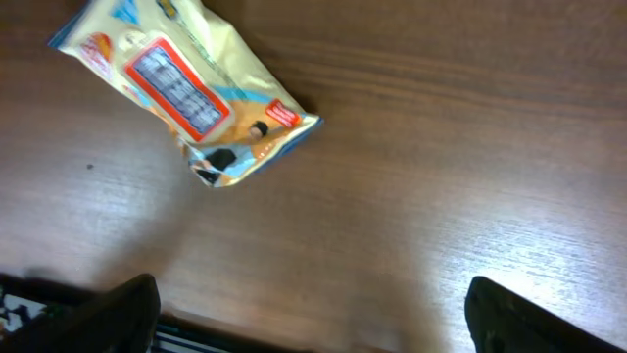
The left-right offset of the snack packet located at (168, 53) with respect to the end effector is 4.8 inches left.
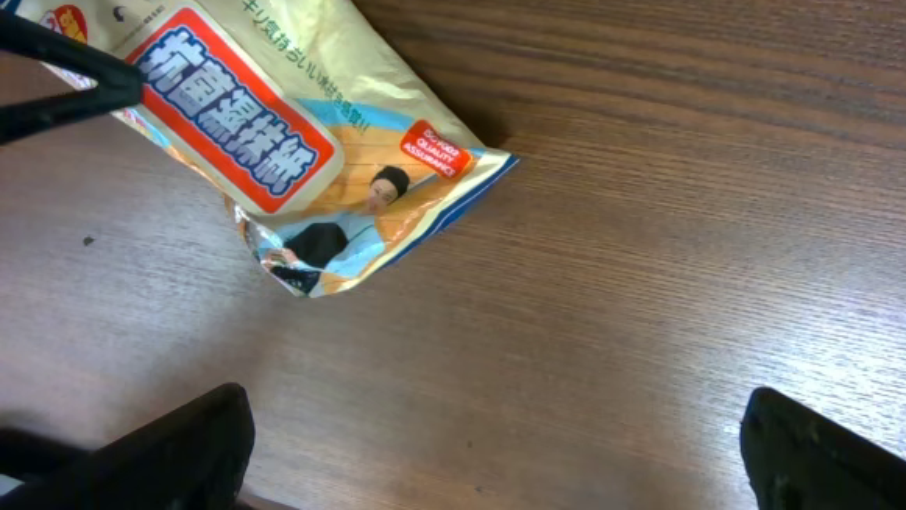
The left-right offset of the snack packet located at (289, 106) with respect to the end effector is 3.7 inches left.
